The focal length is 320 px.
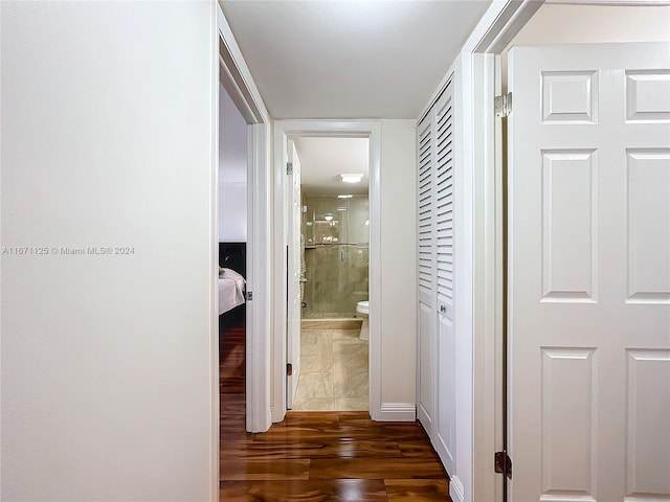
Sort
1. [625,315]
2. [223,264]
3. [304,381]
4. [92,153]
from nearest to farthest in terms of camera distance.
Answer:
[92,153]
[625,315]
[304,381]
[223,264]

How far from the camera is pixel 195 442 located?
105 cm

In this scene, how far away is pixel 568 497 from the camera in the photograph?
1.33 m

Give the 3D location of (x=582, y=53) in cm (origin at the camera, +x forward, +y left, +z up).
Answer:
(131, -101, 81)

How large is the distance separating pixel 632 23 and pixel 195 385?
243 cm

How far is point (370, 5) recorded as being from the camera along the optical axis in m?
1.25

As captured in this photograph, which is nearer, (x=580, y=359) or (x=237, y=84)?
(x=580, y=359)

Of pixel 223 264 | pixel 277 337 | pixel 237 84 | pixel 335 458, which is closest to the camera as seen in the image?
pixel 237 84

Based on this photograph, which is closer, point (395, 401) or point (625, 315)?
point (625, 315)

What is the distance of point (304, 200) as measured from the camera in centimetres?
556

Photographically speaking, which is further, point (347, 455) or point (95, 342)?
point (347, 455)

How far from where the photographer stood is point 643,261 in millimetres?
1282

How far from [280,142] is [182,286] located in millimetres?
1636

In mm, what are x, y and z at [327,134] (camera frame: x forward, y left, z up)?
(2393, 59, 874)

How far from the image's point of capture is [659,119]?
4.19 ft

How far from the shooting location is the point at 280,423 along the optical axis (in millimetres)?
2279

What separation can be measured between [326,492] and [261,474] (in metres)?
0.39

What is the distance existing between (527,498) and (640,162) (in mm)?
1456

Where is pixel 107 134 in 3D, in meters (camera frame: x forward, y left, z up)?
(0.65, 0.47, 0.24)

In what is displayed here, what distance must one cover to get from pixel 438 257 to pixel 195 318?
1.38 meters

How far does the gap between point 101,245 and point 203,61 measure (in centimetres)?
80

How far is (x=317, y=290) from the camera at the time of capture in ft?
17.9

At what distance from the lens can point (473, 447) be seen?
1398 millimetres
